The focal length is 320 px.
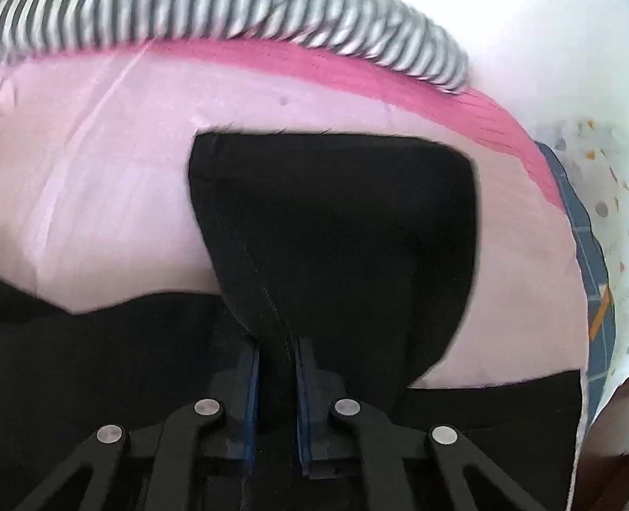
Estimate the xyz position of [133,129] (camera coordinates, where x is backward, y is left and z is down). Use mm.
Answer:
(-185, 124, -90)

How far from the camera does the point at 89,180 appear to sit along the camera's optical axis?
0.525 ft

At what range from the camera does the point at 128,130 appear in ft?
0.603

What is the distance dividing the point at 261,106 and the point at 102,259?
163 millimetres

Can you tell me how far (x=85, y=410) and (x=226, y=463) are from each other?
0.091 m

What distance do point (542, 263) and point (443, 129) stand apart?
0.172 m

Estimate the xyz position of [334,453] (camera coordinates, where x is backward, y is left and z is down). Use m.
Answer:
(-0.064, -0.006, 0.046)

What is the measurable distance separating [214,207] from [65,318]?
97 mm

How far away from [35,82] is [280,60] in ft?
0.790

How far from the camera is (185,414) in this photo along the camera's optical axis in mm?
68

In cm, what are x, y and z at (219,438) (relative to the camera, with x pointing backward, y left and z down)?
(-6.6, 2.2, 4.5)

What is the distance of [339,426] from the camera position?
71 mm

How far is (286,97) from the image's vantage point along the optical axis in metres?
0.242

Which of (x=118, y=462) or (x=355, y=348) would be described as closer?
(x=118, y=462)

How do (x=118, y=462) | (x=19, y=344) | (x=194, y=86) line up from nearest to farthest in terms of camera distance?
1. (x=118, y=462)
2. (x=19, y=344)
3. (x=194, y=86)

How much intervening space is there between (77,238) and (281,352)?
0.437 feet

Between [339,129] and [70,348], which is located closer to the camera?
[70,348]

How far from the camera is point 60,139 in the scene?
16.4 centimetres

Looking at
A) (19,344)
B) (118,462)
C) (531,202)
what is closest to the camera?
(118,462)

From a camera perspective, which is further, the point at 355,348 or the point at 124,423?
the point at 355,348

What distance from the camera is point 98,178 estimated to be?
0.163 metres

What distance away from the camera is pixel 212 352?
129 mm

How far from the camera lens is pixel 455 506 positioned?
4.4 cm
